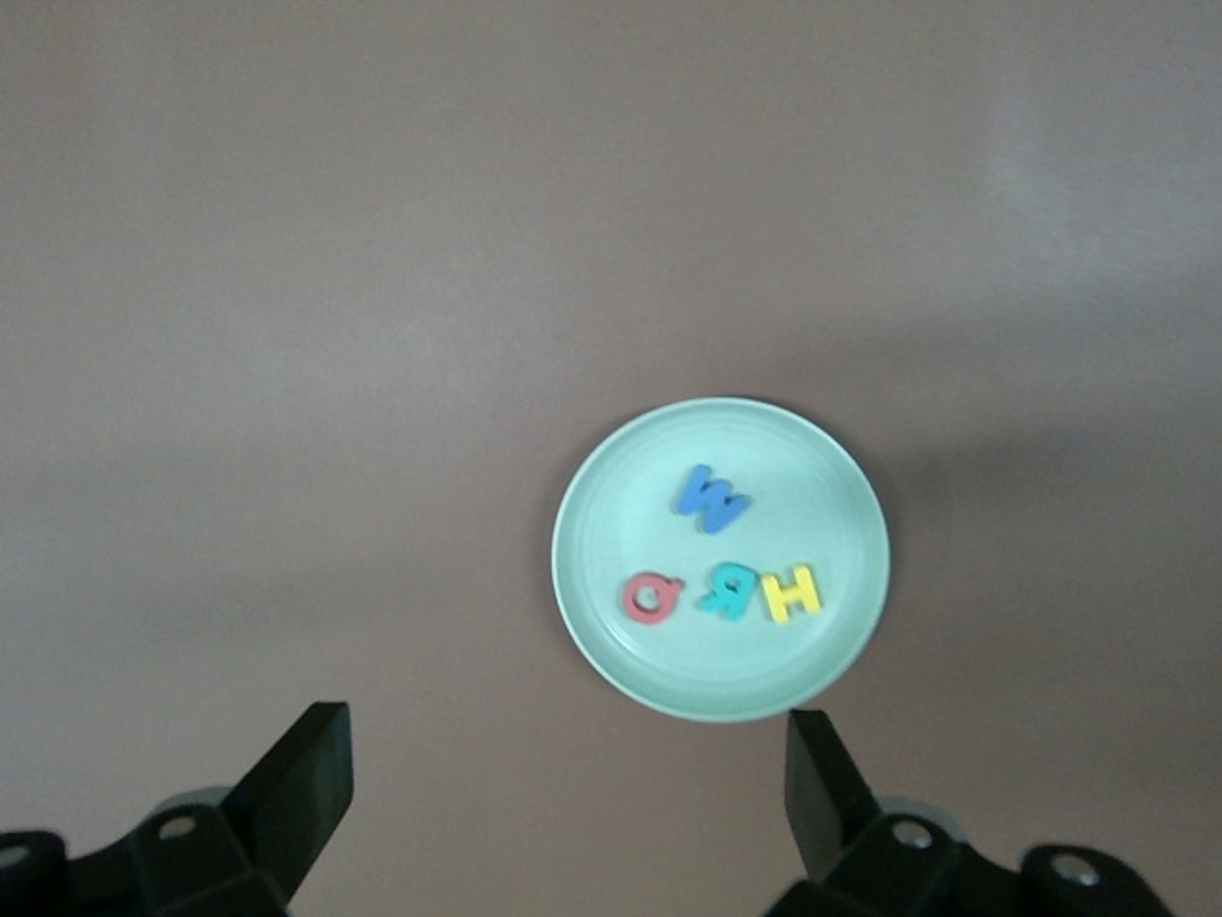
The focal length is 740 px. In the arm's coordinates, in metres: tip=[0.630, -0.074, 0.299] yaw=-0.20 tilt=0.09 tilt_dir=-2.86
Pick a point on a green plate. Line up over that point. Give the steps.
Green plate: at (611, 509)
Spot straight below the gripper: (639, 504)
Error right in the picture ≈ -0.017 m
Error up in the picture ≈ -0.003 m
Picture right, in the arm's axes = (cos(yaw), sin(yaw)) = (cos(-0.20), sin(-0.20)) = (0.980, -0.199)
Picture up, in the arm's axes = (-sin(yaw), cos(yaw)) = (0.199, 0.980)
Move = error right × picture right + error up × picture up = -0.017 × (0.980, -0.199) + (-0.003) × (0.199, 0.980) = (-0.017, 0.000) m
Target = tip + move = (0.630, -0.074) + (-0.017, 0.000) = (0.613, -0.074) m
Length of the move = √((-0.017)² + 0.000²) = 0.017 m
Lined up to begin with (within 0.02 m)? 0.017 < 0.02, so yes
